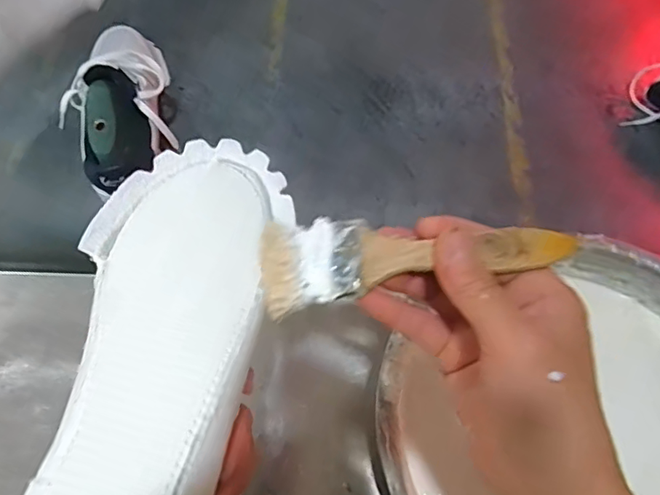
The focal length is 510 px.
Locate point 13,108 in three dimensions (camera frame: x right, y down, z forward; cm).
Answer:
(-42.6, -18.8, 67.8)

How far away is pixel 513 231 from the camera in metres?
0.235

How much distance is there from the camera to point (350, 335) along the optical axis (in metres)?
0.535

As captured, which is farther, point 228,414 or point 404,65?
point 404,65

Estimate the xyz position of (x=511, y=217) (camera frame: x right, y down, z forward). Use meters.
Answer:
(0.217, -0.036, 0.608)

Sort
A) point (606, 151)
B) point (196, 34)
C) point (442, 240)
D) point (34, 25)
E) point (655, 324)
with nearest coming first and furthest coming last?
point (442, 240) → point (655, 324) → point (34, 25) → point (606, 151) → point (196, 34)

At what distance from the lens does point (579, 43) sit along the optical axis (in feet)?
2.434

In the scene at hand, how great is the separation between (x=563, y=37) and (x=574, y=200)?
0.280 m

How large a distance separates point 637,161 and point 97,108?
2.171ft

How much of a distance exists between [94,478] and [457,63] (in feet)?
2.208

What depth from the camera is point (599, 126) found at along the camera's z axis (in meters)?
0.676

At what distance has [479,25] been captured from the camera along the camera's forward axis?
2.456 feet

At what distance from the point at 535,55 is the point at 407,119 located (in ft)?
0.733

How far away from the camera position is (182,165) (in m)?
0.334

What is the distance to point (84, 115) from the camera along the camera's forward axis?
58.4cm

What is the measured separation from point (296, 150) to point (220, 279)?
1.360 ft

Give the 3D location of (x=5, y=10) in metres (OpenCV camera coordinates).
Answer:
(-0.363, -0.265, 0.564)

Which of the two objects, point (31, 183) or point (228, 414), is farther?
point (31, 183)

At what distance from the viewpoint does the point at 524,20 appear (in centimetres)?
75.7

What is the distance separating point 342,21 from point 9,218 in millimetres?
533

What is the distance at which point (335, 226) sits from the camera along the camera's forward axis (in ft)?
0.776

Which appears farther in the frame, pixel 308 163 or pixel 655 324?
pixel 308 163

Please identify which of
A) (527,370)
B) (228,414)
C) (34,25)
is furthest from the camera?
(34,25)
